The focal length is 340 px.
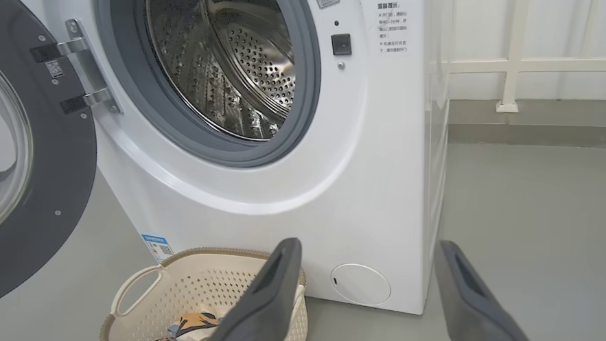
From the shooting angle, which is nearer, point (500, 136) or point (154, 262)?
point (154, 262)

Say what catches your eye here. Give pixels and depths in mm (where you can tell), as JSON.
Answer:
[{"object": "white railing", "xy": [604, 64], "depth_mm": 878}, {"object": "basket", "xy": [145, 289]}]

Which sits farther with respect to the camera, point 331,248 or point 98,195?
point 98,195

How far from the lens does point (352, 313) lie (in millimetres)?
592

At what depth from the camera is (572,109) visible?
0.983 metres

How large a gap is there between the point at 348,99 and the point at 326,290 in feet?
1.152

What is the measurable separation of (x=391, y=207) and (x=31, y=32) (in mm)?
507

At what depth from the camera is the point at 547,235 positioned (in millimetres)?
645

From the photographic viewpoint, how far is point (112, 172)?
2.161 feet

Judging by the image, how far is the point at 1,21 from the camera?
1.455 feet

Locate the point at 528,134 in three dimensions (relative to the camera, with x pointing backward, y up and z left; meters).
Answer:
(-0.959, 0.114, -0.692)

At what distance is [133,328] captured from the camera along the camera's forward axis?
1.824 feet

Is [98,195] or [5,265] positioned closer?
[5,265]

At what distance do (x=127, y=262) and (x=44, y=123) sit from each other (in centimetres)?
47.6

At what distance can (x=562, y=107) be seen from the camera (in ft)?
3.300

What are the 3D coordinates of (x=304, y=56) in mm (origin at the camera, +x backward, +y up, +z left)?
(-396, 129, -2)

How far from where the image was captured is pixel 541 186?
0.790m

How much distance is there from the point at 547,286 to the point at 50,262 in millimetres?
1147
